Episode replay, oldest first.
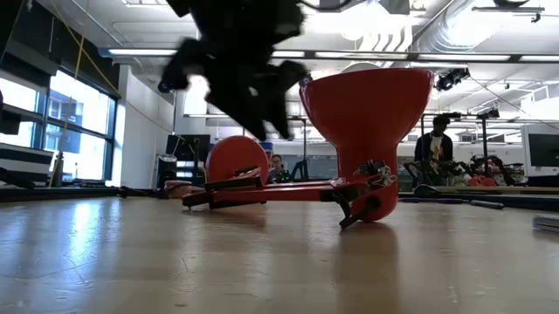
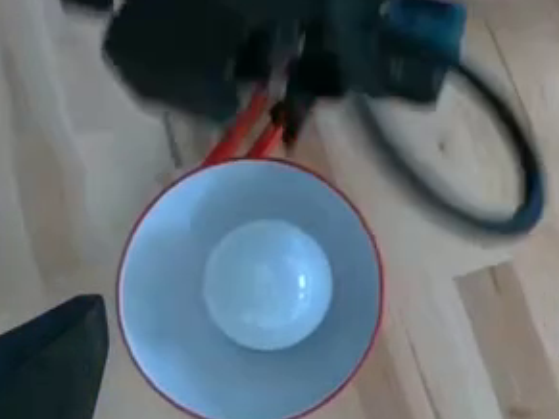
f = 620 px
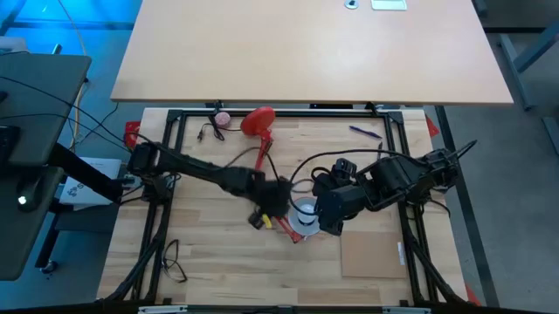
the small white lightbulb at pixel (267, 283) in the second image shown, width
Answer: ~2.3 inches
